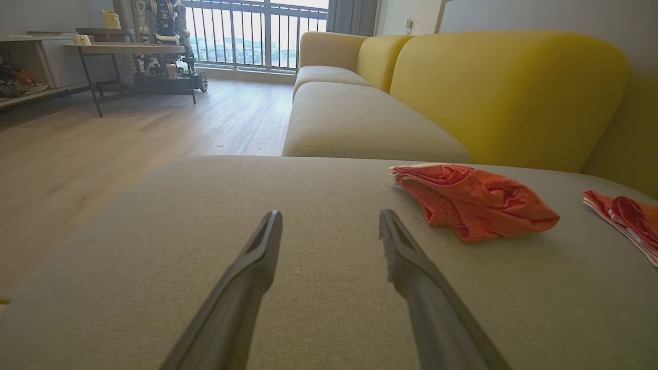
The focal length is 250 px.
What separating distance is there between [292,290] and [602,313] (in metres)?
0.313

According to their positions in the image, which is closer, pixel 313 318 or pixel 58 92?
pixel 313 318

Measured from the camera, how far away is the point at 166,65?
7.598 ft

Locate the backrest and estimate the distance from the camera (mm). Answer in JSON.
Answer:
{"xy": [514, 97], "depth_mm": 654}

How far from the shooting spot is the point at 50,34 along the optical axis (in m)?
1.559

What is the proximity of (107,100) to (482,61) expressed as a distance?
8.581 feet

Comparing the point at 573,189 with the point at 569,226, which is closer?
the point at 569,226

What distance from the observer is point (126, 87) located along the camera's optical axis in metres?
2.158

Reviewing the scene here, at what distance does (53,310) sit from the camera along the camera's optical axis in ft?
0.677

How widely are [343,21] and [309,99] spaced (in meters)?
2.532

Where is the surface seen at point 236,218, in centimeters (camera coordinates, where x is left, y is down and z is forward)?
(11.5, 5.4, 31.9)

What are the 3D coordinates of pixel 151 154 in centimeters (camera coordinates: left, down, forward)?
(89.8, -11.0, 127.6)

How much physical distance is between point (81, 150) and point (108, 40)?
1.327 meters

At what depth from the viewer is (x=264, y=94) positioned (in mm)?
2630

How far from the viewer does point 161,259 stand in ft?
0.845

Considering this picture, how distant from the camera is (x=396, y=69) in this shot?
58.43 inches

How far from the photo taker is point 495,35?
0.794 meters

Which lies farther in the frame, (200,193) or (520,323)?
(200,193)
